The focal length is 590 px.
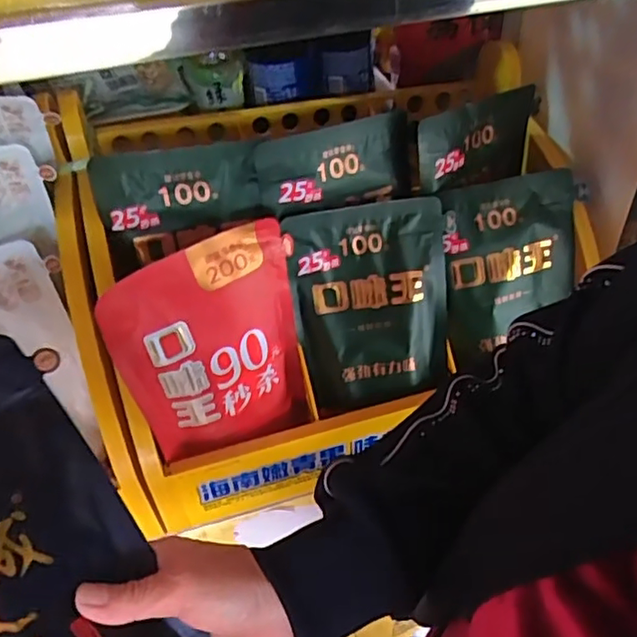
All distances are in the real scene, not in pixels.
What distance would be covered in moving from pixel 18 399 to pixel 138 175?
10.15 inches

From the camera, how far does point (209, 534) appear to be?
2.062ft

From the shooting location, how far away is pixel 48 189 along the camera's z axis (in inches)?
21.29

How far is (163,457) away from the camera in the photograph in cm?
54.2

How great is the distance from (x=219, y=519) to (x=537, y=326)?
41.6cm

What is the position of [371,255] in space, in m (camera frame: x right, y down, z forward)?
(0.053, -0.060, 0.585)

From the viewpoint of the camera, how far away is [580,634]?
0.191 m

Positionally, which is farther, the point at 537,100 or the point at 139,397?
the point at 537,100

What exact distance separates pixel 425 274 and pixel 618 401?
32.2 cm

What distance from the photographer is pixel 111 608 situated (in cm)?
28.9

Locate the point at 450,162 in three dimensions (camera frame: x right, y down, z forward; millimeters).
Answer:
(131, -154, 598)

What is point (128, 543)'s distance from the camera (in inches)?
12.42

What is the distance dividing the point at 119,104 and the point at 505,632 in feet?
2.266

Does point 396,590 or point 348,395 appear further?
point 348,395

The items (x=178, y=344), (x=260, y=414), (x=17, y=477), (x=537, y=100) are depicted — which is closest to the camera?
(x=17, y=477)

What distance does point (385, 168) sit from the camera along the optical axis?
597 mm

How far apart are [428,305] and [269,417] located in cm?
19.5

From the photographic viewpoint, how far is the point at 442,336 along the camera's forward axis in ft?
1.996

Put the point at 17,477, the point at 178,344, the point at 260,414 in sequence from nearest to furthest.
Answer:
the point at 17,477, the point at 178,344, the point at 260,414

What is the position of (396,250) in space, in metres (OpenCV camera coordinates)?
(0.077, -0.066, 0.589)

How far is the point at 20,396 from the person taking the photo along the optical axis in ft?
1.080

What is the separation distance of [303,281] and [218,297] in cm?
9.7

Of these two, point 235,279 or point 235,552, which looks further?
point 235,279
